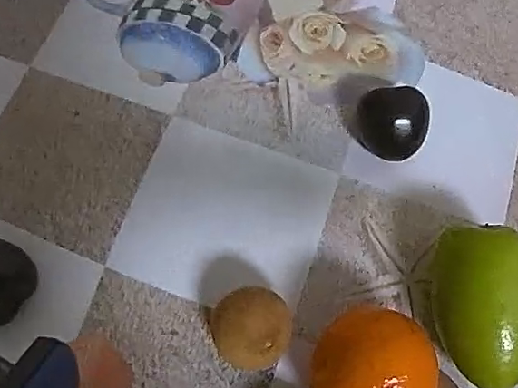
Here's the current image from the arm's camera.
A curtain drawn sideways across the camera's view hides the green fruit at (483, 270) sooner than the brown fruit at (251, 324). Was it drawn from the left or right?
right

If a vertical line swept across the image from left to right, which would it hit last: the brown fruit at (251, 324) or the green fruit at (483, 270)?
the green fruit

